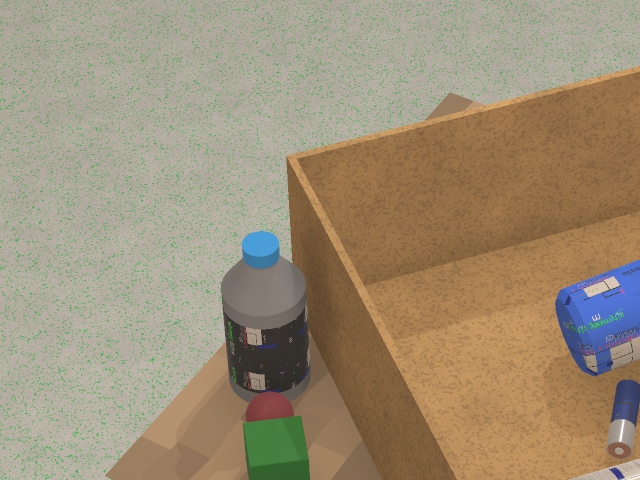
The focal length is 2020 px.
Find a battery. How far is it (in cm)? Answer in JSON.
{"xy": [623, 419], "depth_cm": 163.8}
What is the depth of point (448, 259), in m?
1.806
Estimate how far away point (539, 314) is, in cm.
175.8
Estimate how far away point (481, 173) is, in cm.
174.9
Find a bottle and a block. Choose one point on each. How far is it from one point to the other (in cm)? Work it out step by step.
Bottle: at (266, 321), depth ≈ 162.5 cm
Block: at (276, 449), depth ≈ 159.6 cm
Gap in the image plane ≈ 10.0 cm
Depth gap = 162.5 - 159.6 = 2.9 cm
Straight-line distance = √(gap in the image plane² + depth gap²) = √(10.0² + 2.9²) = 10.4 cm
